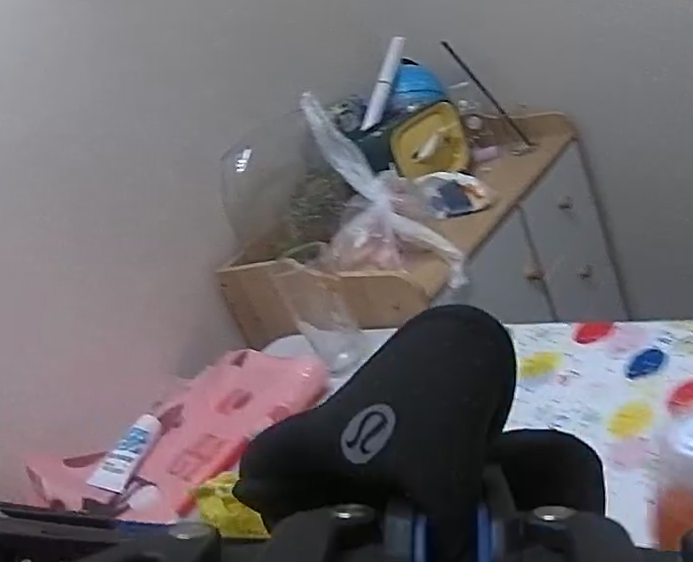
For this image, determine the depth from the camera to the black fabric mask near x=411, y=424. 129 millimeters, roughly.
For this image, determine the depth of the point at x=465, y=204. 1059 millimeters, roughly.
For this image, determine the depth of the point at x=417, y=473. 123 millimeters, roughly.
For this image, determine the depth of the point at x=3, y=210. 832 millimeters, roughly.
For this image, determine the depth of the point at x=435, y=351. 142 millimeters, roughly.
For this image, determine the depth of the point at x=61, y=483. 784 millimeters, roughly.
